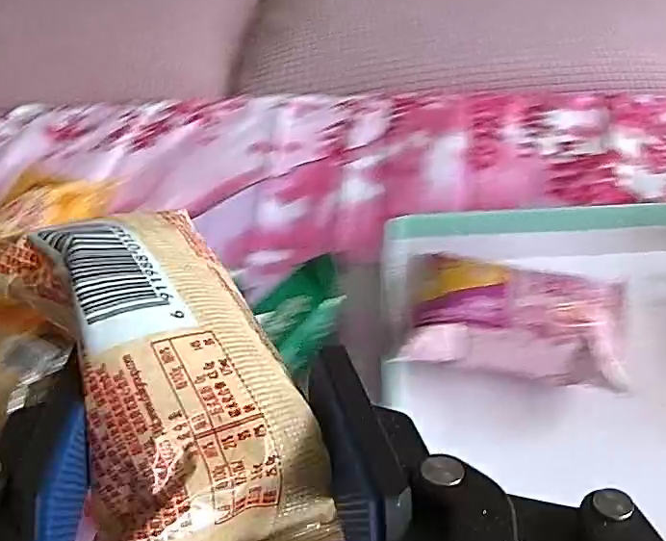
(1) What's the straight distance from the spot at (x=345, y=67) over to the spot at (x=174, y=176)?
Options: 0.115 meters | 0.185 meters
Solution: 0.185 meters
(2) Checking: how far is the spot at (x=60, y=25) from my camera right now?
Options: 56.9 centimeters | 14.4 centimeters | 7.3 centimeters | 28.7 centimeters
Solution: 56.9 centimeters
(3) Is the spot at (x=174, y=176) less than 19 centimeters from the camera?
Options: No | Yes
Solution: No
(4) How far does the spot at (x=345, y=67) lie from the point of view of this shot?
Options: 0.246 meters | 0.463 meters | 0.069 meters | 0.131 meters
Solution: 0.463 meters
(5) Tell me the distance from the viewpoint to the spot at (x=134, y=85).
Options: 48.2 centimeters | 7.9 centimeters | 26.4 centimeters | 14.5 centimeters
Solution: 48.2 centimeters
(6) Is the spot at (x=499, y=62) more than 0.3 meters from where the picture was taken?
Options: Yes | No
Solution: Yes
